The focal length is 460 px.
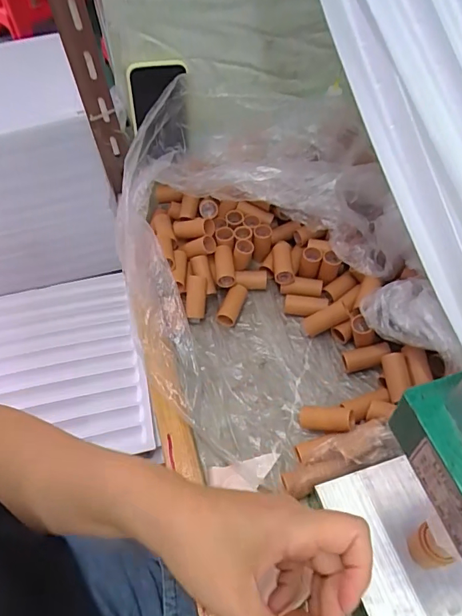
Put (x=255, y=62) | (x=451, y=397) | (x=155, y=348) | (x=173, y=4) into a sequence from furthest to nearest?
(x=255, y=62) > (x=173, y=4) > (x=155, y=348) > (x=451, y=397)

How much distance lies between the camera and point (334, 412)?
1.327ft

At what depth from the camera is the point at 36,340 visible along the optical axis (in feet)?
2.263

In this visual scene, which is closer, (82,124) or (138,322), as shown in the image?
(138,322)

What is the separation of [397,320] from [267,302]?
157 millimetres

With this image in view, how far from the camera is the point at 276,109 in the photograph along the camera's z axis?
47.5 centimetres

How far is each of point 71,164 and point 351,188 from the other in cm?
43.7

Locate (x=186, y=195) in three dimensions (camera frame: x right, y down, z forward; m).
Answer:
(-0.053, -0.134, 0.542)

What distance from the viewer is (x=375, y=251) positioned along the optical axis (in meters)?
0.480

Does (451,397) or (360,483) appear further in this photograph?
(360,483)

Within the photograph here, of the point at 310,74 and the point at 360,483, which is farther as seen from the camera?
the point at 310,74

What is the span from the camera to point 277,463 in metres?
0.409

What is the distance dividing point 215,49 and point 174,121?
0.451ft

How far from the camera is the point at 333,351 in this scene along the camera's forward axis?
0.477m

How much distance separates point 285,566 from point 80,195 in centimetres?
62.9

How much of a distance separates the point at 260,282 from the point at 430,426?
13.18 inches

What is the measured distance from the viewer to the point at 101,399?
62.4cm

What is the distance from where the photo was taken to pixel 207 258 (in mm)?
514

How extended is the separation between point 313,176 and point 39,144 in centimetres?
42.2

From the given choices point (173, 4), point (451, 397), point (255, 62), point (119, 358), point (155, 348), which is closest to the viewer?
point (451, 397)

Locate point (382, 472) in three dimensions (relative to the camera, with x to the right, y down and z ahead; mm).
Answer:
(117, 127, 350)

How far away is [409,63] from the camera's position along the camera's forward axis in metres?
0.348

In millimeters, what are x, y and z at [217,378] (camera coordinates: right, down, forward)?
(-14, 71, 460)
